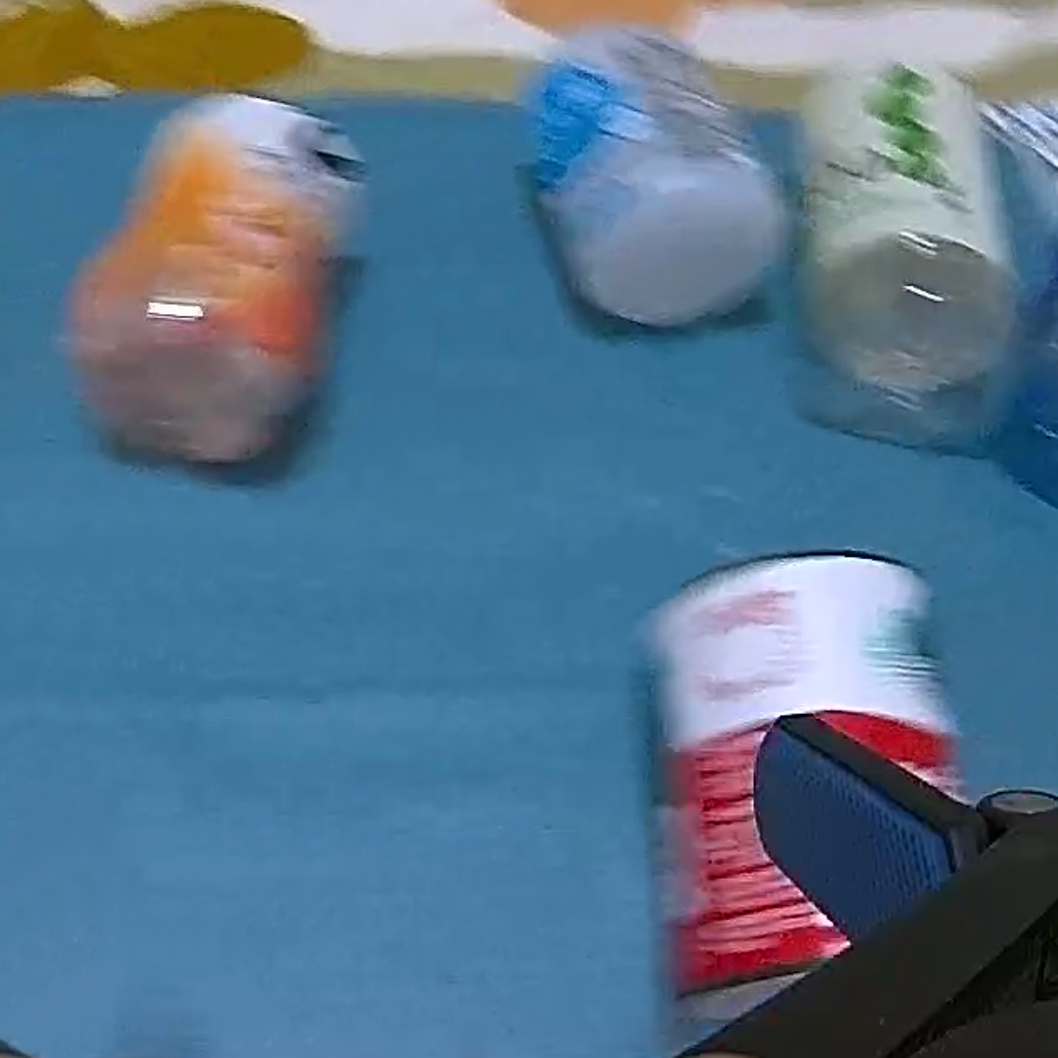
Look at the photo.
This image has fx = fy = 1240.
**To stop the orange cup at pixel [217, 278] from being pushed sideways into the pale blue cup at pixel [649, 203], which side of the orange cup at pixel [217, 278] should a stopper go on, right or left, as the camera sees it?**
right

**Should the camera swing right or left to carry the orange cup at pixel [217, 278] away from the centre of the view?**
right

